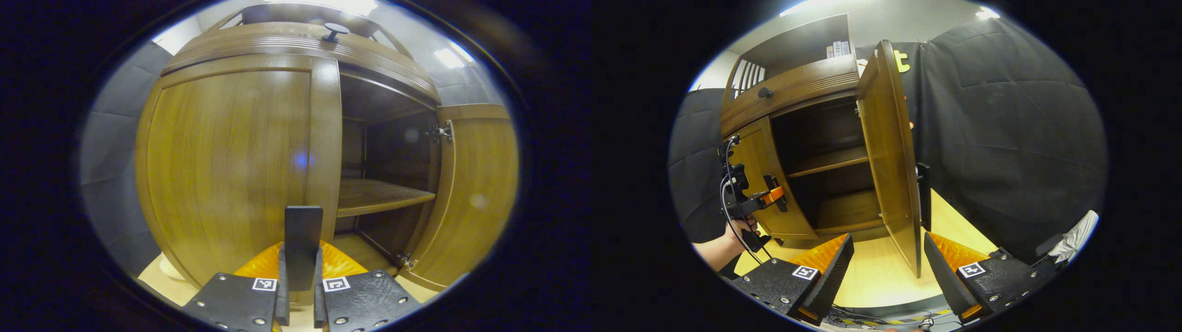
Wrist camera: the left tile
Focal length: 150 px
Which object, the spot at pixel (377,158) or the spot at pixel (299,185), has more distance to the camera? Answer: The spot at pixel (377,158)
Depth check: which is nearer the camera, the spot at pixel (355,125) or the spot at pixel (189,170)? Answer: The spot at pixel (189,170)
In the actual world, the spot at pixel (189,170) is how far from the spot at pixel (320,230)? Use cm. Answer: Approximately 15.6 centimeters
